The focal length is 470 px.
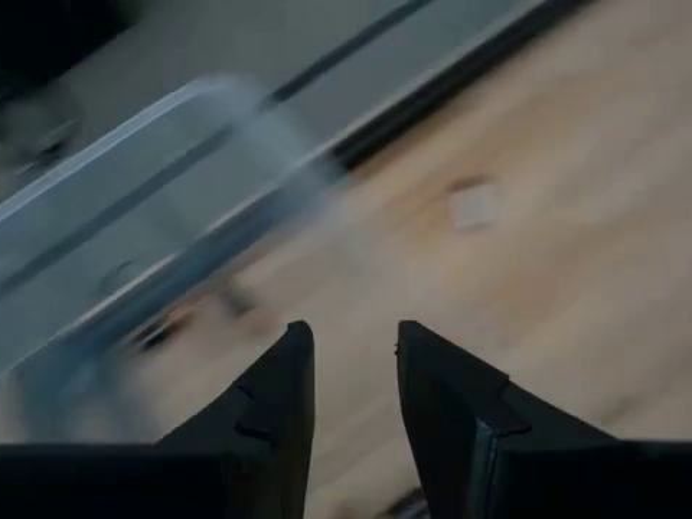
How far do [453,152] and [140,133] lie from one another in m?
0.241

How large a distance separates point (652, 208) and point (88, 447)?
0.377 m

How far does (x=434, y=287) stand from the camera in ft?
1.080

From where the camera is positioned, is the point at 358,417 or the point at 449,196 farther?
the point at 449,196

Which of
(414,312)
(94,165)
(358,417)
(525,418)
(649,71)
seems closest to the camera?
(525,418)

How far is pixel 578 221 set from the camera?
0.336 m

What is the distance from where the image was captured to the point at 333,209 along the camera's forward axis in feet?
1.224

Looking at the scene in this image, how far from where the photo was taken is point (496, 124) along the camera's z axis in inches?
15.23

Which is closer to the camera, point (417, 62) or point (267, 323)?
point (267, 323)

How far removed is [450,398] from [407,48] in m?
1.763

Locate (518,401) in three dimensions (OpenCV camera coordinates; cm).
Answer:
(2.5, 2.1, 6.9)

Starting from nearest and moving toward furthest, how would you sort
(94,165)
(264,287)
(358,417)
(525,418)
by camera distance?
(525,418) → (94,165) → (358,417) → (264,287)

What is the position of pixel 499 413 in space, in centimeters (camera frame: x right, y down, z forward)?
(2.1, 2.1, 6.6)

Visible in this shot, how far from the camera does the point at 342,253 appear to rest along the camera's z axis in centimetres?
35.3

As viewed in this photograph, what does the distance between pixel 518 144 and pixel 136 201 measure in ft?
0.931

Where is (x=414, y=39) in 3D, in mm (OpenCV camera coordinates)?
(236, -772, 1665)

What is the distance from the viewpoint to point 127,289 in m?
0.331

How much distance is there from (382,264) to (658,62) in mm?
275

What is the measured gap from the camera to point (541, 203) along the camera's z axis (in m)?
0.347

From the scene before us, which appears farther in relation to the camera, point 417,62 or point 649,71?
point 417,62

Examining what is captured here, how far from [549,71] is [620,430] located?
0.285 meters

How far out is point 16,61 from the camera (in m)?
1.795

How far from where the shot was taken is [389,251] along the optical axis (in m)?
0.348
